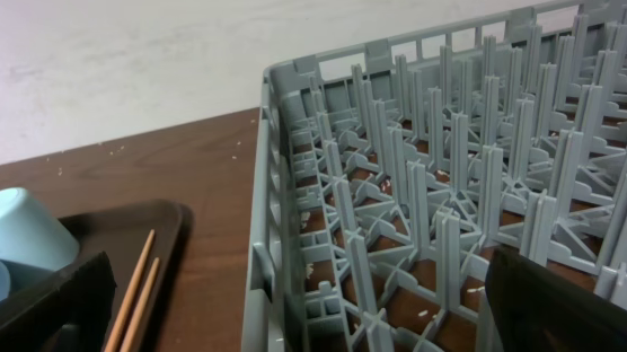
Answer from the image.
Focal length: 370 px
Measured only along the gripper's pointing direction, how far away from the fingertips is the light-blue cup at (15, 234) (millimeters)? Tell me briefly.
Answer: Still 191mm.
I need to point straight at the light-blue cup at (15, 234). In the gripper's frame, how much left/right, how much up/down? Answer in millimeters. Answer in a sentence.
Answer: Move 259mm to the left and 135mm down.
